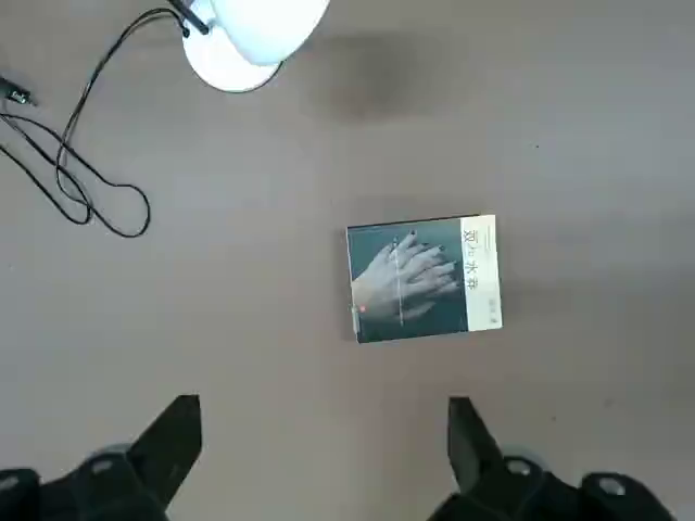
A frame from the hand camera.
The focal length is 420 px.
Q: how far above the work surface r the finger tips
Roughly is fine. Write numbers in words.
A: four hundred sixty-one millimetres
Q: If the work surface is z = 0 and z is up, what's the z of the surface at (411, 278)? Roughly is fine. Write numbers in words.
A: twenty-two millimetres
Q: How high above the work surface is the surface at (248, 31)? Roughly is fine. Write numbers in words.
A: two hundred seventy-two millimetres
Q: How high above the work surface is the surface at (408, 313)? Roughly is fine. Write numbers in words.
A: twenty-five millimetres
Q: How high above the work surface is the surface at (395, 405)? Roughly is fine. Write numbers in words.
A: zero millimetres
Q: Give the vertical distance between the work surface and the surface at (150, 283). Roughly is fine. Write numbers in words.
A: zero millimetres
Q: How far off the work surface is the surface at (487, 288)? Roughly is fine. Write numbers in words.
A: seventeen millimetres
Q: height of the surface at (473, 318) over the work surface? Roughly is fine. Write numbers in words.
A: twenty millimetres
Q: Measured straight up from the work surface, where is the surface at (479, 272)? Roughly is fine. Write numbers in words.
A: sixteen millimetres
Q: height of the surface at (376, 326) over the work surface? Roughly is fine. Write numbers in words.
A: thirty millimetres
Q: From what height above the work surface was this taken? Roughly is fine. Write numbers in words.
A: six hundred eight millimetres
